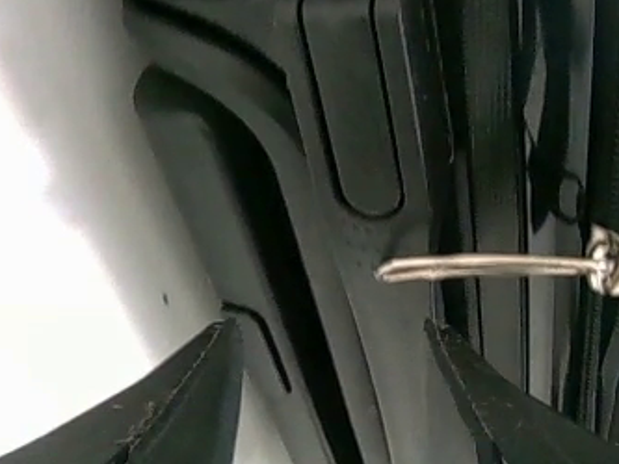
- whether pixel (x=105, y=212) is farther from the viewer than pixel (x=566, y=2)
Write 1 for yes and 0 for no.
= 1
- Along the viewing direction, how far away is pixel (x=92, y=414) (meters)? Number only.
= 0.098
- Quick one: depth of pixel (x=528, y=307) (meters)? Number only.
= 0.150
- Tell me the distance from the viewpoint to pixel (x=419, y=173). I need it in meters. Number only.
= 0.123
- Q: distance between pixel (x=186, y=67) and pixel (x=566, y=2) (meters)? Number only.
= 0.074
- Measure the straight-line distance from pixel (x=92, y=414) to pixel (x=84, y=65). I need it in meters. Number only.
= 0.089
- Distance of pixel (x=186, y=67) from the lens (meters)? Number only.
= 0.147
